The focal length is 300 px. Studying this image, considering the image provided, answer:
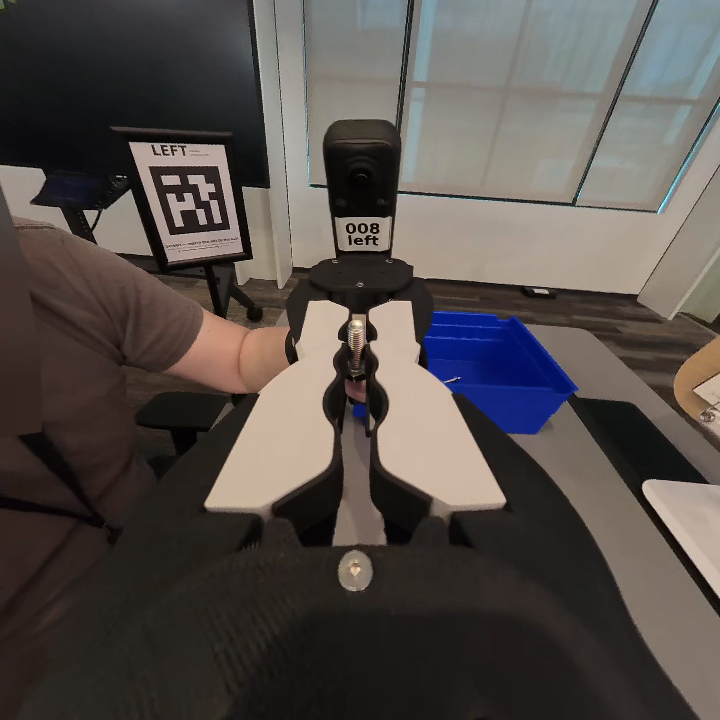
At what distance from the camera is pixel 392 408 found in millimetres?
90

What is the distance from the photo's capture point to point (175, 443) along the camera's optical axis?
63.8cm

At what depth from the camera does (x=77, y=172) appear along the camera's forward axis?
1305mm

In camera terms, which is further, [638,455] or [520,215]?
[520,215]

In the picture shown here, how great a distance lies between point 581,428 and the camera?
479 mm

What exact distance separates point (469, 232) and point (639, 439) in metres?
2.630

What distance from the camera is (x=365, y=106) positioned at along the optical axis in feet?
7.569

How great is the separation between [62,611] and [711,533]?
0.708 m

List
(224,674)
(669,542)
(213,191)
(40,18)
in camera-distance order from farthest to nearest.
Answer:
(40,18) → (213,191) → (669,542) → (224,674)

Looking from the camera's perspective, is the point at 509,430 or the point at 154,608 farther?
the point at 509,430

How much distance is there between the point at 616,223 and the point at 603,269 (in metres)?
0.395

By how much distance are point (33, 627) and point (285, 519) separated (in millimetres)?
423

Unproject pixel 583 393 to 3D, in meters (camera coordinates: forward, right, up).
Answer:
(0.552, 0.408, -0.061)

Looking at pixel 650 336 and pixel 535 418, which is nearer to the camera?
pixel 535 418

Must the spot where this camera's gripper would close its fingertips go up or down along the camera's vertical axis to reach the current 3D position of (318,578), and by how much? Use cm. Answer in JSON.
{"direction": "down", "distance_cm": 4.2}

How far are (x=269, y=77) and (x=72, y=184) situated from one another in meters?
1.509

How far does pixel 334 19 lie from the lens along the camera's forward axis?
2.063 m

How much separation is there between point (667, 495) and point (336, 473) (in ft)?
1.733

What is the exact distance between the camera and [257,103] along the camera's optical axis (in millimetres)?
1109

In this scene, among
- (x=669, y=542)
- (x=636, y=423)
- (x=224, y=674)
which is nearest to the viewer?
(x=224, y=674)

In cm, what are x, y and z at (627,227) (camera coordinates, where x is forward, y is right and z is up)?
(259.2, 229.6, 113.8)

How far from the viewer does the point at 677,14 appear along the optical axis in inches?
77.10

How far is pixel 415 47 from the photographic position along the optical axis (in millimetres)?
2118

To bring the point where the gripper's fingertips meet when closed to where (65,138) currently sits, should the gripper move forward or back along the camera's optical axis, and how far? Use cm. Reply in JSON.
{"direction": "forward", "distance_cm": 107.2}

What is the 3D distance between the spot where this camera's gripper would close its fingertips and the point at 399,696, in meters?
0.118

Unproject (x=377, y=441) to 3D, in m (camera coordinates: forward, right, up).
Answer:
(0.079, 0.005, -0.021)

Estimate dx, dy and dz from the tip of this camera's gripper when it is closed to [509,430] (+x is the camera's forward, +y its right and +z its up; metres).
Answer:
(0.311, 0.227, -0.113)
